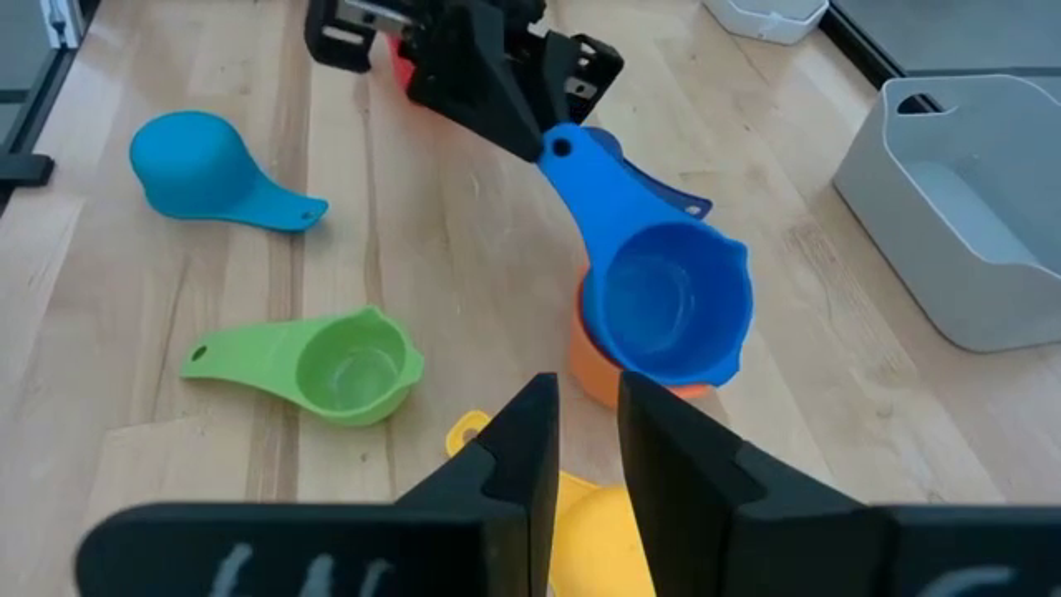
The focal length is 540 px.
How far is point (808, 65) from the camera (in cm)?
53.7
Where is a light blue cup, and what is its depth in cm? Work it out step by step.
Position in the image: (204, 181)
Edge pixels: (223, 218), (235, 128)
Span in pixels = √((235 − 223)² + (218 − 128)²) = 91 px
Physical span ≈ 6.0 cm
Depth = focal length × physical span / span in pixels = 540 × 6.0 / 91 = 35.6 cm
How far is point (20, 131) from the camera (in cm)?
37.9
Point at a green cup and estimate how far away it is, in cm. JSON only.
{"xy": [340, 364], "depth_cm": 29.2}
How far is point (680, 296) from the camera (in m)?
0.257
